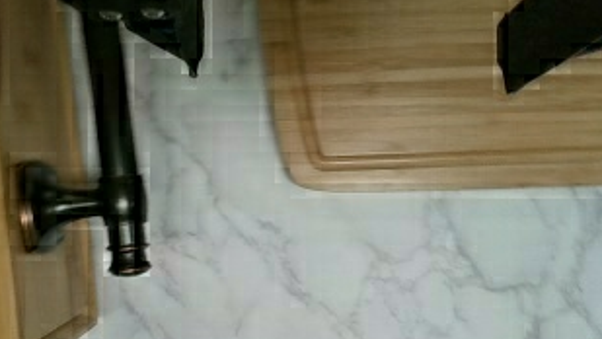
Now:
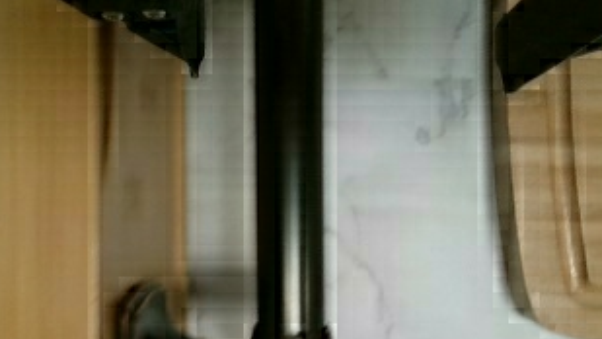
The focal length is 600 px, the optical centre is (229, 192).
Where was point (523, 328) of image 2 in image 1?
[295, 191]
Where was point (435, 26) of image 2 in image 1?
[228, 6]
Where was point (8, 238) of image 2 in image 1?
out of view
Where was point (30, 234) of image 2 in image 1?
out of view
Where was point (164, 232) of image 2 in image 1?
[60, 142]
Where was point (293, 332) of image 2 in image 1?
[119, 176]
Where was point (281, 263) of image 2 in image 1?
[107, 139]
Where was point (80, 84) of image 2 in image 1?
out of view
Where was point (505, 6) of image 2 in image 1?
out of view
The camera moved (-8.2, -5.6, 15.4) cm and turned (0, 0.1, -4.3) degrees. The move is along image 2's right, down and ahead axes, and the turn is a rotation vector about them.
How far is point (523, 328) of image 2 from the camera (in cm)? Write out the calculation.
In image 1: (295, 191)
Lens distortion: small
With the camera's turn undone = (295, 191) rotated by (0, -0.1, 4.3) degrees = (294, 196)
Disparity in x = 294 - 523 = -229 px
Pixels from centre = 294 - 229 = 65 px
Depth = (focal length * move right - pixels from centre * move ahead) / disparity = (600 * (-8.2) - 65 * 15.4) / (-229) = (-4920 - 1001) / (-229) = -5921 / (-229) = 25.9 cm
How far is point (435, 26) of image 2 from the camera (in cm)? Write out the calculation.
In image 1: (228, 6)
Lens distortion: small
With the camera's turn undone = (228, 6) rotated by (0, -0.1, 4.3) degrees = (241, 6)
Disparity in x = 241 - 435 = -194 px
Pixels from centre = 241 - 229 = 12 px
Depth = (focal length * move right - pixels from centre * move ahead) / disparity = (600 * (-8.2) - 12 * 15.4) / (-194) = (-4920 - 184.8) / (-194) = -5104.8 / (-194) = 26.3 cm
